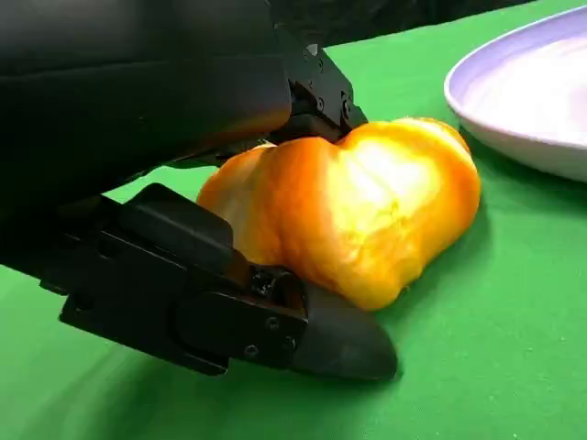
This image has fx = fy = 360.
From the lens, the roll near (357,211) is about 104 millimeters away.
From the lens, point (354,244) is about 102 millimeters away.
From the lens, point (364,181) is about 109 millimeters away.
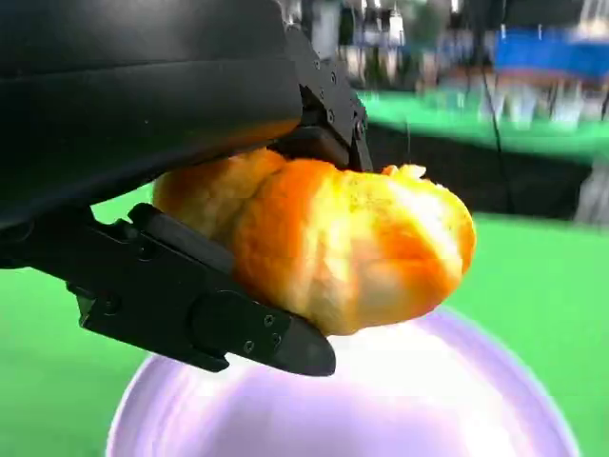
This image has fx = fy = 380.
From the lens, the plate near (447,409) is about 198 millimeters away.
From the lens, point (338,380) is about 215 millimeters away.
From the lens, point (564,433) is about 171 millimeters away.
